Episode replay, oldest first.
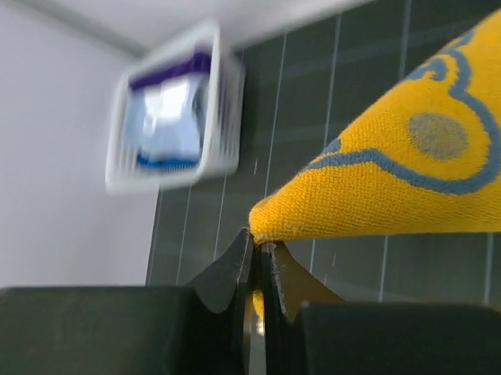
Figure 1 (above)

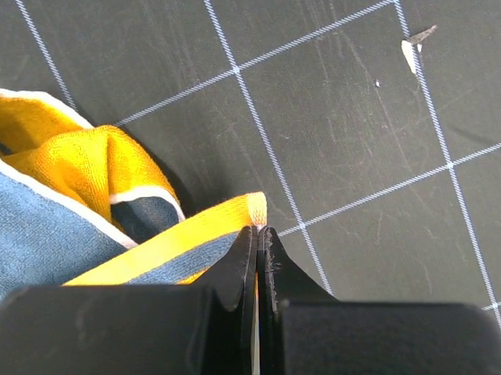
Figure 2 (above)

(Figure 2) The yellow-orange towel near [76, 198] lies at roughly 8 inches from the camera.
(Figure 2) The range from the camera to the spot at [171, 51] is 9 inches.
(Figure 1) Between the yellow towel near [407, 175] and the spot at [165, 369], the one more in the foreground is the spot at [165, 369].
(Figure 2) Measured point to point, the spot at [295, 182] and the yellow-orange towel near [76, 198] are 5 inches apart.
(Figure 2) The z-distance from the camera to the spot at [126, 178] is 8 inches.
